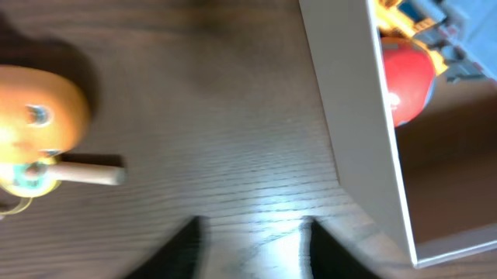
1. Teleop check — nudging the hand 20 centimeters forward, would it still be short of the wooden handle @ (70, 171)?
no
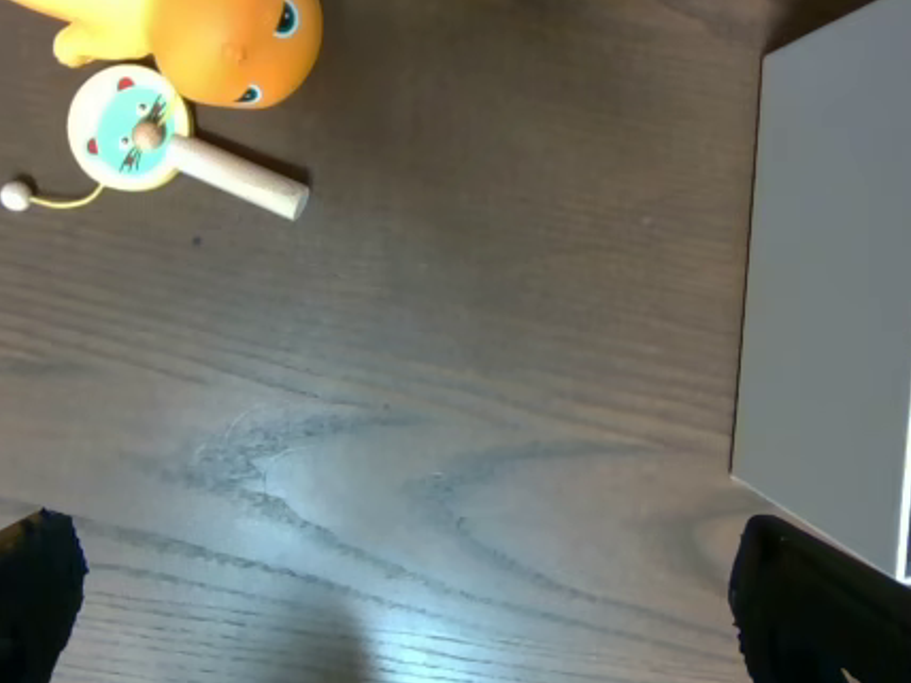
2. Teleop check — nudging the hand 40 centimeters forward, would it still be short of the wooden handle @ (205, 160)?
no
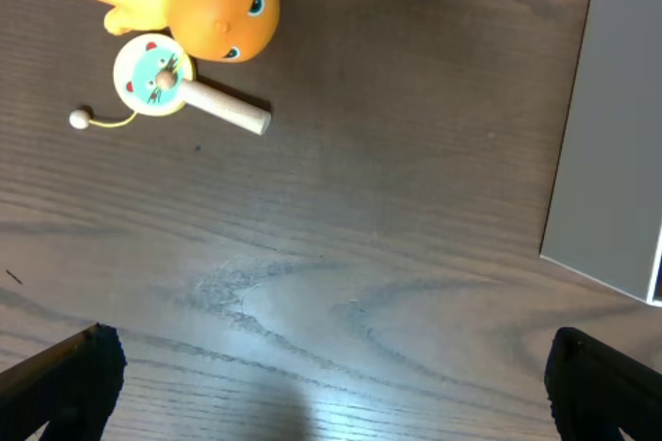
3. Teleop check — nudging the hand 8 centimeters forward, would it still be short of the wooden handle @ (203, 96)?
yes
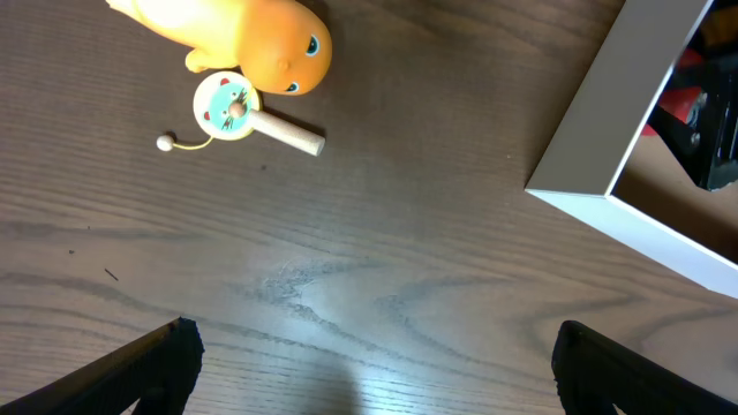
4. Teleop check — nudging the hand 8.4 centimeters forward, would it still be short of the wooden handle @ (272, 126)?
yes
